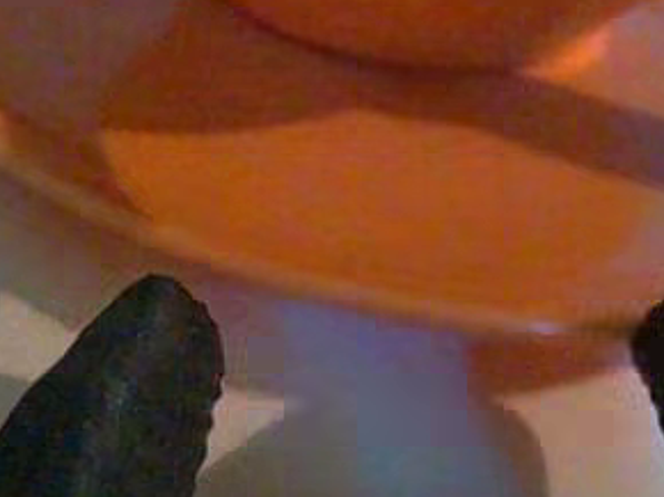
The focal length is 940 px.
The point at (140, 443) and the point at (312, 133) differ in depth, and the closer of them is the point at (140, 443).
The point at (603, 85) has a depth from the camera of 17.7cm.
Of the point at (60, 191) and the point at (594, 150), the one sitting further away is the point at (594, 150).
